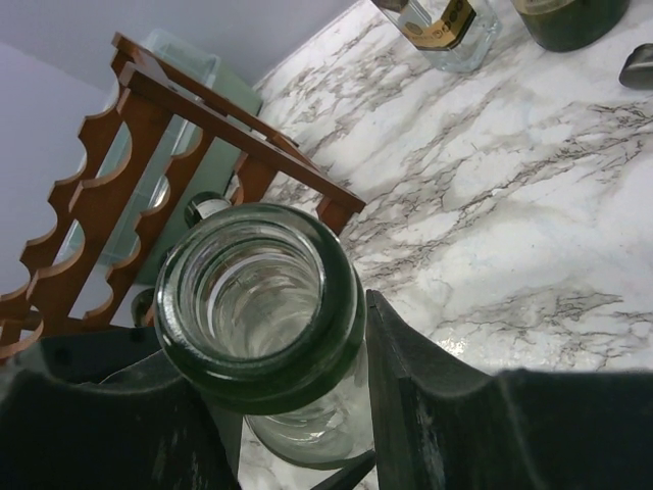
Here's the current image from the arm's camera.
- point-to-point distance the surface at (487,203)–the surface at (271,124): 464 millimeters
- lens-to-surface at (309,79) distance: 657 millimeters
- camera range to the surface at (271,124): 705 millimeters
